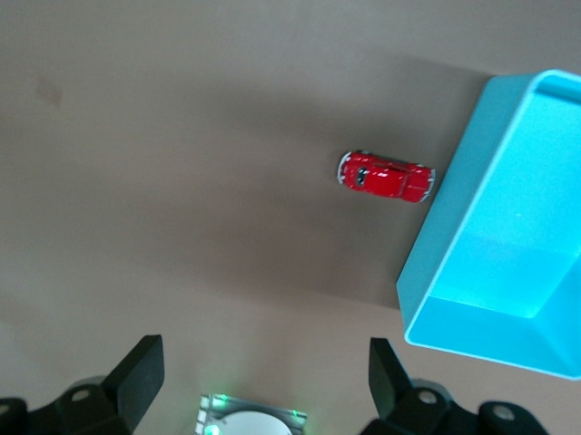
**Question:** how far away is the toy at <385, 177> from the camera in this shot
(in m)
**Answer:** About 0.407 metres

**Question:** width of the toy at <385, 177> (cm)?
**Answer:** About 4.4 centimetres

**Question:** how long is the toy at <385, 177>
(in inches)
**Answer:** About 4.4 inches

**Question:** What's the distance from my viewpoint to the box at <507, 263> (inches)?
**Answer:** About 19.1 inches

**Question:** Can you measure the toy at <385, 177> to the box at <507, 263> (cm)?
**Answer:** About 23.4 centimetres

